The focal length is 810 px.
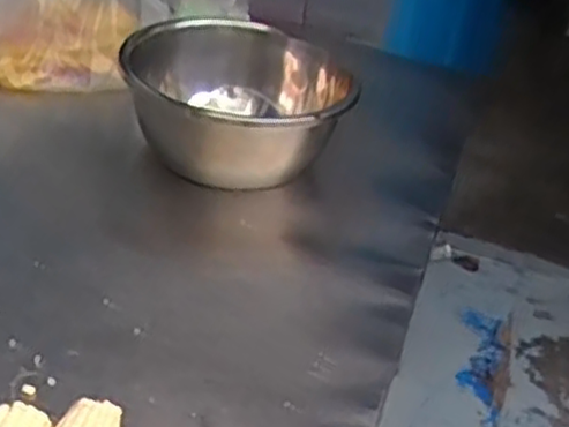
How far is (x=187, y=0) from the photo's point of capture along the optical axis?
1358 millimetres

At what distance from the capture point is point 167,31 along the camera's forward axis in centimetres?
110.3

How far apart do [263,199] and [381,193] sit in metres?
0.178

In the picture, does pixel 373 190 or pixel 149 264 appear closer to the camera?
pixel 149 264

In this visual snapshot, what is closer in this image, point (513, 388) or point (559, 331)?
point (513, 388)

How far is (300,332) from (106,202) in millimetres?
347

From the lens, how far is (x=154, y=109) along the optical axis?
3.202 feet

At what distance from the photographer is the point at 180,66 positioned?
1120mm

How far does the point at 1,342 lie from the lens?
2.414 feet

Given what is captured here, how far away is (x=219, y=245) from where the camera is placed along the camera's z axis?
0.925 metres

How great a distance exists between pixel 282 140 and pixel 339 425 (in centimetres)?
39.5

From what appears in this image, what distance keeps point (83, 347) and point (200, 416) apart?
0.137 m

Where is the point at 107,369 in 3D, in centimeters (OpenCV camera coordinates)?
(-15.8, 14.0, 71.3)

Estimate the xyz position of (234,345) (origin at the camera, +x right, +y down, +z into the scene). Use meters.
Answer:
(-0.047, 0.126, 0.767)

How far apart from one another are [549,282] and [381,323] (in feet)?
4.646

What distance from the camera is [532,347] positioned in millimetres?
1885

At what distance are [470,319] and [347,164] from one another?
3.058ft

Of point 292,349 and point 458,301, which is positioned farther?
point 458,301

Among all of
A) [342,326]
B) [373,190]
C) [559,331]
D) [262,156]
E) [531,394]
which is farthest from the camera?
[559,331]

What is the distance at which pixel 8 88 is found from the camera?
116.0 cm

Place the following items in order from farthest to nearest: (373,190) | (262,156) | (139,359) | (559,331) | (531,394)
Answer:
(559,331)
(531,394)
(373,190)
(262,156)
(139,359)

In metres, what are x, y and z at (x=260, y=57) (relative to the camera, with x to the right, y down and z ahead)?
(-0.034, -0.213, 1.120)

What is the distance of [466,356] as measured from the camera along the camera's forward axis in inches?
70.04
